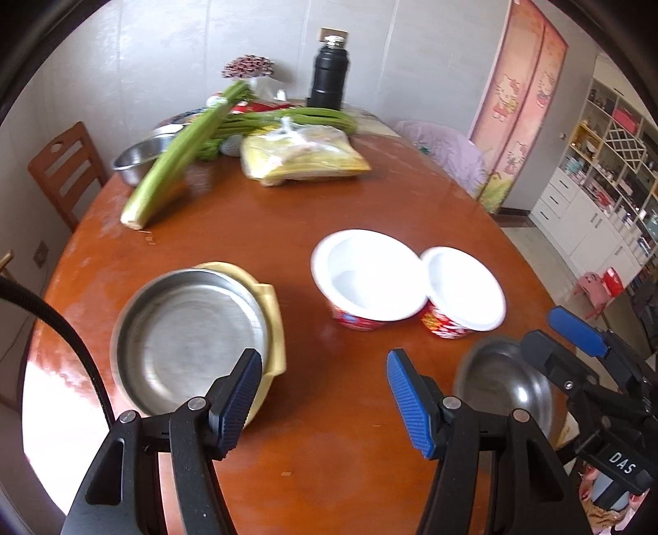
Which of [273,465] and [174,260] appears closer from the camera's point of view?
[273,465]

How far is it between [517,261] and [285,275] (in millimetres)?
415

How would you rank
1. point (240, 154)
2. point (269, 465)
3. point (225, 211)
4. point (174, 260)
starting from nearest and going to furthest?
point (269, 465)
point (174, 260)
point (225, 211)
point (240, 154)

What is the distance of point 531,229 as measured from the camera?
214.1cm

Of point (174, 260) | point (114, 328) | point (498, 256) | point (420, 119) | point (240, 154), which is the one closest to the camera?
point (114, 328)

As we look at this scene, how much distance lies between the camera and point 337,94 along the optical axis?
56.9cm

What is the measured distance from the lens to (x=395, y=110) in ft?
3.397

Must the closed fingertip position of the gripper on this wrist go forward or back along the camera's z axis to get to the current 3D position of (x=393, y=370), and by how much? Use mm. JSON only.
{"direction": "back", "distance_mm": 24}

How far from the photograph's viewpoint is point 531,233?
2.084 m

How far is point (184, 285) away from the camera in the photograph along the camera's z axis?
0.210 m

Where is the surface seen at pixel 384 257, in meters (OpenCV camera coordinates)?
(0.063, -0.033, 0.265)

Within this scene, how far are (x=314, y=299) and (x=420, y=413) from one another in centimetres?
20.0

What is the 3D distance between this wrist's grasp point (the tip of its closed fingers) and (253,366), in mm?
42

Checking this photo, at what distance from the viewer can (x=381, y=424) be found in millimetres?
193

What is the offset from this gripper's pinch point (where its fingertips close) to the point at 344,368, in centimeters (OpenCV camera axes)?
(1.7, 3.9, 9.2)

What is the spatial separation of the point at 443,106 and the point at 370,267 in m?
1.406

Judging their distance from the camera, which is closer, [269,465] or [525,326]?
[269,465]

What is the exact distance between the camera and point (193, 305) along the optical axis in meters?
0.208

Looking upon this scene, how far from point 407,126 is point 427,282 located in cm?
116.0

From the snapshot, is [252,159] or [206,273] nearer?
[206,273]

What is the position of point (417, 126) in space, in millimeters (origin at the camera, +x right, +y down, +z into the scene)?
(459, -817, 1027)

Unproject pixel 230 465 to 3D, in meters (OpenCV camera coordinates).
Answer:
(-0.077, 0.142, 0.155)

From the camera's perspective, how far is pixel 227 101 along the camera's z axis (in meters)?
0.372

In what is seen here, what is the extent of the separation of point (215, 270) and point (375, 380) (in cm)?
17.5

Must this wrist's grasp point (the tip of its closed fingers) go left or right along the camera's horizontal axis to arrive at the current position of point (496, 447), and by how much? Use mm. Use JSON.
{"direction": "right", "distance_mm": 57}

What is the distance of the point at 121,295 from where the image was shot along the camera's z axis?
0.758ft

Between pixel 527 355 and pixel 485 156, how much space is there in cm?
197.4
